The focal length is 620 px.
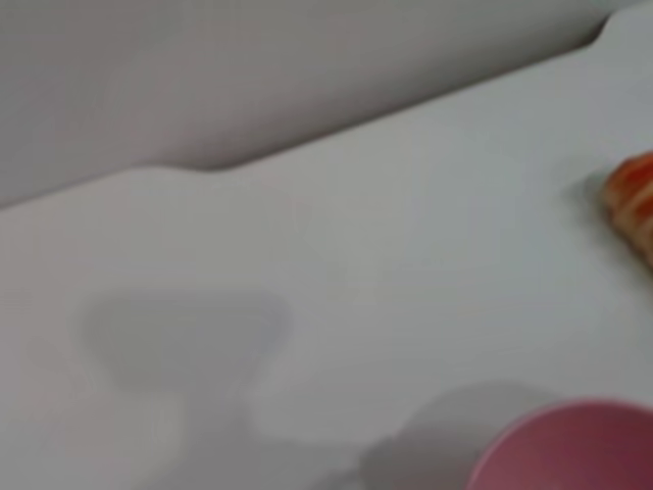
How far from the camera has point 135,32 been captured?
310mm

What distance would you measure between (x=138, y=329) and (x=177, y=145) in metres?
0.121

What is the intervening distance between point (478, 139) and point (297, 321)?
0.178 meters

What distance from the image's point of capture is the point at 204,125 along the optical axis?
37.8cm

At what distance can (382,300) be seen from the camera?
342 millimetres

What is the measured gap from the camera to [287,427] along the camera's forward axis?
0.302 meters

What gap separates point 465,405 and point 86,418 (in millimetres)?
185

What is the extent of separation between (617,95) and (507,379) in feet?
0.786

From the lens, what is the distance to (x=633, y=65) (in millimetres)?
461

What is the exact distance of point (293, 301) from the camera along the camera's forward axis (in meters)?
0.336

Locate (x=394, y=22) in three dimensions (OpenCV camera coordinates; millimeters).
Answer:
(46, -139, 387)

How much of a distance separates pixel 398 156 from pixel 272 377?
0.541 feet

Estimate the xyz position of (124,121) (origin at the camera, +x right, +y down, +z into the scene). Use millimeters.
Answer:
(-107, -69, 345)

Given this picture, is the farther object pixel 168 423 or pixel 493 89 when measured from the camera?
pixel 493 89

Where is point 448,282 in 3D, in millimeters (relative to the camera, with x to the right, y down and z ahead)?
(73, 20, 353)

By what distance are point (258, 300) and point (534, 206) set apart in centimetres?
18.2

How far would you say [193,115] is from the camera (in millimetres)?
367

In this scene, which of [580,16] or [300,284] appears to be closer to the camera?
[300,284]

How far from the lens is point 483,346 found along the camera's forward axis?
1.100 feet

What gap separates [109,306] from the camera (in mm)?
323

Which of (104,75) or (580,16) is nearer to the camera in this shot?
(104,75)
